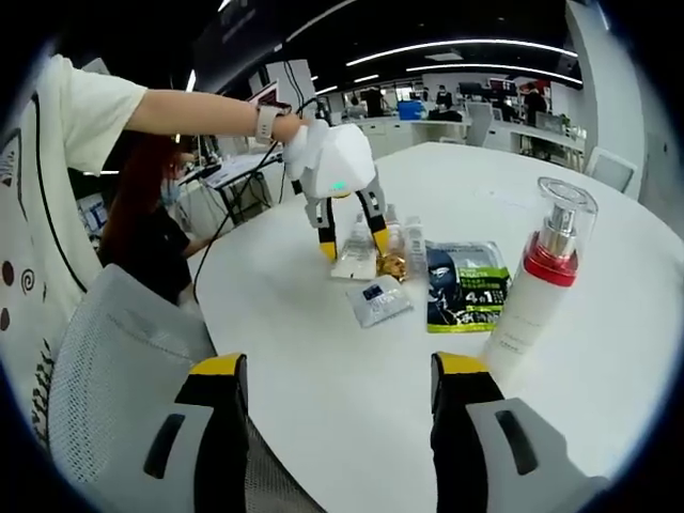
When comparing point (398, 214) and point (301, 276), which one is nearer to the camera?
point (301, 276)

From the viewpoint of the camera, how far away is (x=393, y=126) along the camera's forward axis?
2.31 m

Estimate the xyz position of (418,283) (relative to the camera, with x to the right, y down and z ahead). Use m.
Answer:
(0.100, 0.032, 0.270)

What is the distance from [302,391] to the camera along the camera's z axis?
0.623 ft

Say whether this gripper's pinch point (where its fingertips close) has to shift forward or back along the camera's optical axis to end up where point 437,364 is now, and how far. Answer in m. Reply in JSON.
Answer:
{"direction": "back", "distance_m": 0.037}

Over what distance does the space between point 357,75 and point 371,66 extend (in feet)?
1.40

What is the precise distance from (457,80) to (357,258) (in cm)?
599.8

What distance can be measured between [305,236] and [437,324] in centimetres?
29.5

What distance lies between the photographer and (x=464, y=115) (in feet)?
6.08

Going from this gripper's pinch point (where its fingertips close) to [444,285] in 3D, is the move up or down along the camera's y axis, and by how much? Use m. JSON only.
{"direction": "up", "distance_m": 0.022}

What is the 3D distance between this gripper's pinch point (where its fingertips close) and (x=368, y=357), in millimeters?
93

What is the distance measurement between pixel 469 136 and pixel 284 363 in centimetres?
228.7

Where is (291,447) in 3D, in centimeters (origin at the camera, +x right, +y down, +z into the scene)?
(-4.1, 16.5, 14.3)

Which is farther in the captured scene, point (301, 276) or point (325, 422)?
point (301, 276)

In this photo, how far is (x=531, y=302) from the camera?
0.10 m

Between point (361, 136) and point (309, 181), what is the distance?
0.07 m

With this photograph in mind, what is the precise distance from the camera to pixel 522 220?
0.32 m

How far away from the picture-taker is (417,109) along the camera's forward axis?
2.10 meters

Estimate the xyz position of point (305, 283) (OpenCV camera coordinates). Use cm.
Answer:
(-4.7, 3.7, 32.0)

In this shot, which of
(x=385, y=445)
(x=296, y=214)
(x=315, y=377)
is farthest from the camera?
(x=296, y=214)

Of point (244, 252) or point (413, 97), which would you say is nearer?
point (244, 252)

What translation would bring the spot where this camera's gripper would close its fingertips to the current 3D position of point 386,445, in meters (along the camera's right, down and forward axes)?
(0.027, 0.095, 0.006)

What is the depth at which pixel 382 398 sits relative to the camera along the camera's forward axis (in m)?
0.17

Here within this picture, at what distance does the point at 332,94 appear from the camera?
460.6cm

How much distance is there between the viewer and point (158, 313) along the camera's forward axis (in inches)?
9.21

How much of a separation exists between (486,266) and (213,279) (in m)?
0.46

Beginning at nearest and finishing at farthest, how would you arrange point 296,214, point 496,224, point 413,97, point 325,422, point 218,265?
point 325,422 < point 496,224 < point 218,265 < point 296,214 < point 413,97
